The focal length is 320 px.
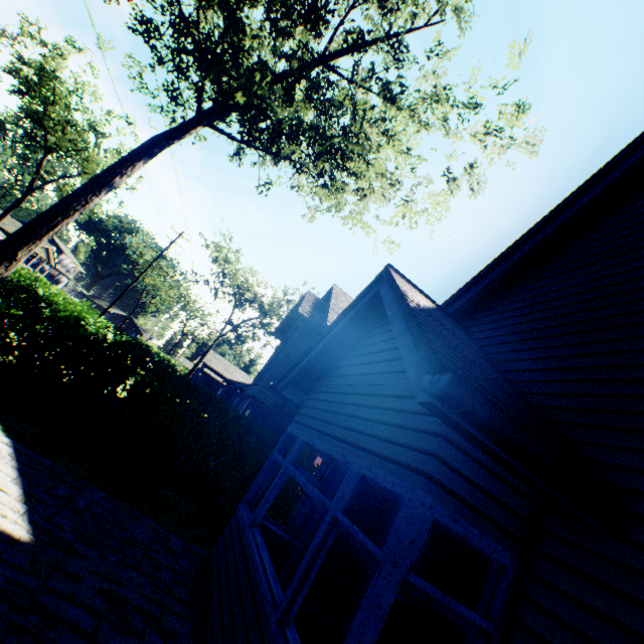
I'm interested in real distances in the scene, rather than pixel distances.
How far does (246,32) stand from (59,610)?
10.6 meters

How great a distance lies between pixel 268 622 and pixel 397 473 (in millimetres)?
1841

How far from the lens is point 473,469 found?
262 centimetres

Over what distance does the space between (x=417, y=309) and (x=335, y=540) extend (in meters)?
5.57

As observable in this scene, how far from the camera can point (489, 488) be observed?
2643mm

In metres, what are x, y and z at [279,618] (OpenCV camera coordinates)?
(-0.38, 2.60, 2.83)

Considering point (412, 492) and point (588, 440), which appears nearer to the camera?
point (412, 492)

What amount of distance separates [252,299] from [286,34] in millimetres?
31937

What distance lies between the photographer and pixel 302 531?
5789 mm

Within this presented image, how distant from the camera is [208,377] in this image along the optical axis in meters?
68.3

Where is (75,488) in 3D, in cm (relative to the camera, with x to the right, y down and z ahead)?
(-386, 261, 505)

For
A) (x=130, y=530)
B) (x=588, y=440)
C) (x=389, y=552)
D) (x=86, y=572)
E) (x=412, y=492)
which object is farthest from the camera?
(x=130, y=530)

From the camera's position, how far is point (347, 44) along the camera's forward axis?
395 inches

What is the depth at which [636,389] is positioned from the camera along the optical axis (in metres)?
2.72

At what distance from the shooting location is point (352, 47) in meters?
10.0

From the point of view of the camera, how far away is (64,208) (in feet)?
26.4

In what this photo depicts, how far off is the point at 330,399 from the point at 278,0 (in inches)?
528

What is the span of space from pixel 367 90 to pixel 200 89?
5.79 metres

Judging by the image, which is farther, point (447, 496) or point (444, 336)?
point (444, 336)

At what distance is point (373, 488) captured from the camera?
693 cm

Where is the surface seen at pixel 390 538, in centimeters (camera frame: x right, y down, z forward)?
(50, 157, 234)

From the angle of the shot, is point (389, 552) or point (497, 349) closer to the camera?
point (389, 552)

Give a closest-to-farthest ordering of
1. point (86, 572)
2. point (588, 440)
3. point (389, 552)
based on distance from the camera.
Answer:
point (389, 552) → point (588, 440) → point (86, 572)
